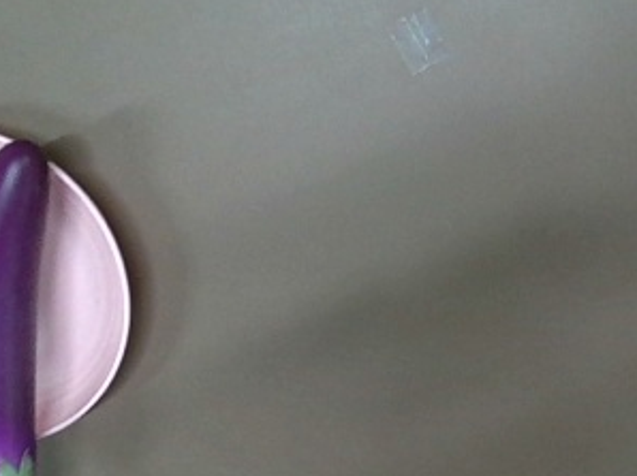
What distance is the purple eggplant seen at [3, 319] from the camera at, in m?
I'd estimate 0.473 m.
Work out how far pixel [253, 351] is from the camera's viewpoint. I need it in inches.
I'd estimate 20.4 in.
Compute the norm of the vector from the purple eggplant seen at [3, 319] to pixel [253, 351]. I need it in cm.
Estimated: 14.2 cm.
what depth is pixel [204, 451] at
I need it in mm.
Roughly 540 mm.
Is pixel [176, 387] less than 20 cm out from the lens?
no
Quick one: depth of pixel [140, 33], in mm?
It's roughly 478 mm from the lens.
